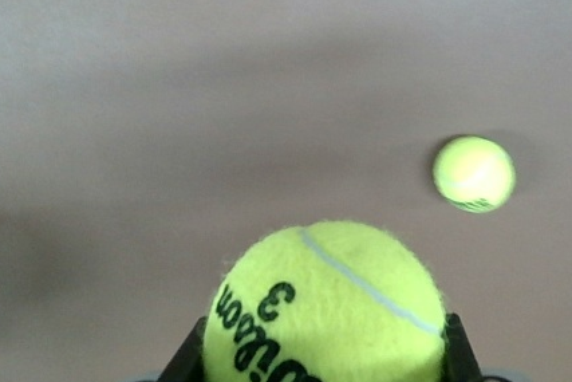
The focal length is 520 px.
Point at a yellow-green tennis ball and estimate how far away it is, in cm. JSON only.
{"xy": [323, 342], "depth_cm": 11.7}
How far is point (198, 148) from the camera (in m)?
0.52
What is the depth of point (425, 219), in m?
0.53
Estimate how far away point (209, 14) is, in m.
0.48
